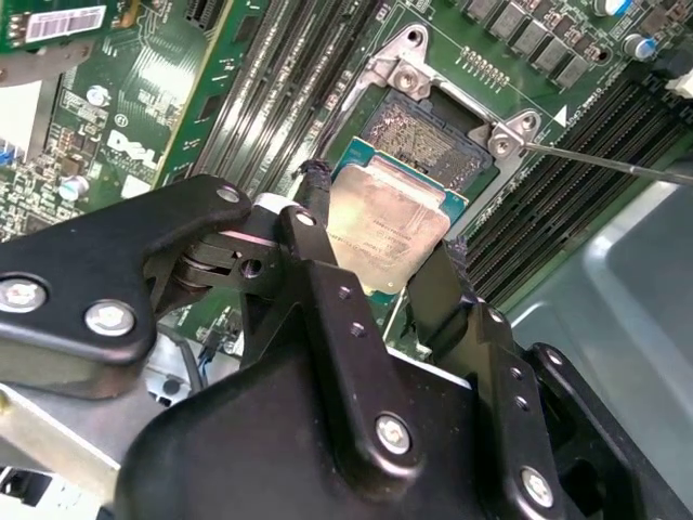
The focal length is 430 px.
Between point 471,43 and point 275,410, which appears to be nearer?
point 275,410

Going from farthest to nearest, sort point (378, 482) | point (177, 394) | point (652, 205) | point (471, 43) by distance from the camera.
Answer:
1. point (177, 394)
2. point (652, 205)
3. point (471, 43)
4. point (378, 482)

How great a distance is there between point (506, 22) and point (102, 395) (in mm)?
158

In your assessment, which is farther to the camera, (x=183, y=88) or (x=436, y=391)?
(x=183, y=88)

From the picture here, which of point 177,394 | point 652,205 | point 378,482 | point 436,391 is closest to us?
point 378,482

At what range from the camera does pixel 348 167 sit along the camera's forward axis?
0.441 feet

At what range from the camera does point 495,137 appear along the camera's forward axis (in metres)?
0.166

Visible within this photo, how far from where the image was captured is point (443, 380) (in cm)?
9.0

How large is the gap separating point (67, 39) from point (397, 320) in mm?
178

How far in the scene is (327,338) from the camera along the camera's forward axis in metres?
0.074

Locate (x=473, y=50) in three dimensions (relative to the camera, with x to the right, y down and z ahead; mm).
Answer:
(47, -75, 154)

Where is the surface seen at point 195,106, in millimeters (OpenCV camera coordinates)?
(-50, -50, 142)

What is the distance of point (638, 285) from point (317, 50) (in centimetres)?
15.4

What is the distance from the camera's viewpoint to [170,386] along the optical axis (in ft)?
0.917

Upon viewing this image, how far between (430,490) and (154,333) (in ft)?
0.158

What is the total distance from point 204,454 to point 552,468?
58mm

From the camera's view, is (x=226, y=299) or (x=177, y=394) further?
(x=177, y=394)

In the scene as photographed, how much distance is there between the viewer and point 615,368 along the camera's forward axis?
0.159 m

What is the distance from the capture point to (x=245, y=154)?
0.176m

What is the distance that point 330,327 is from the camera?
0.247ft

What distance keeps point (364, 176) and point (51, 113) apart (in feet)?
0.439

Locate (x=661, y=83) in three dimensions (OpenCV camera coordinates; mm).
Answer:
(111, -61, 149)

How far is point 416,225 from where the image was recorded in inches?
5.70
